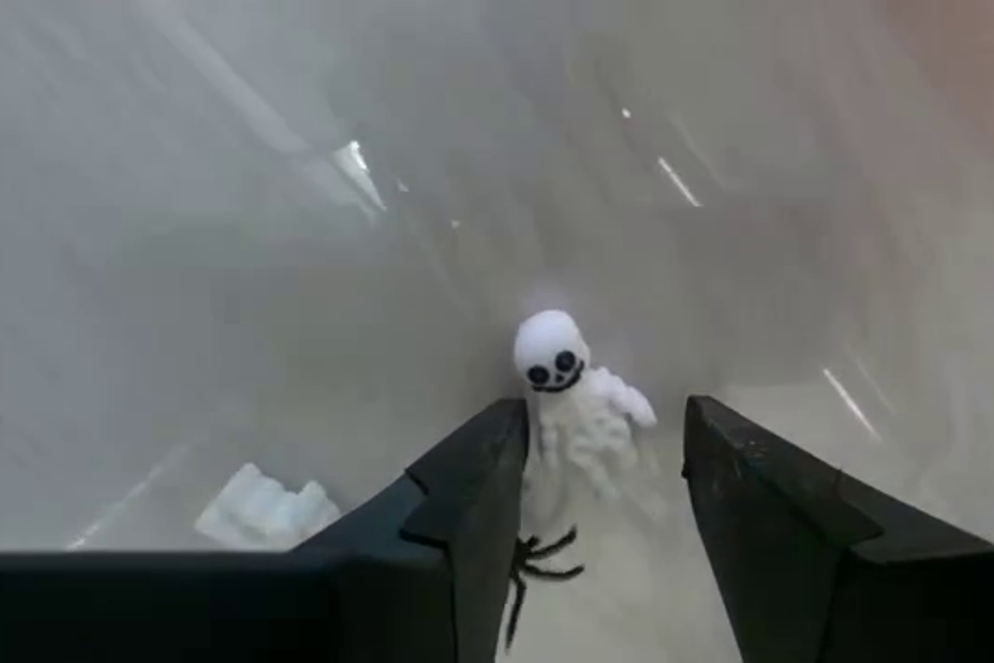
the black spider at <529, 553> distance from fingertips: 3.2 centimeters.
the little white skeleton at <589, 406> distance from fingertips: 0.8 centimeters.
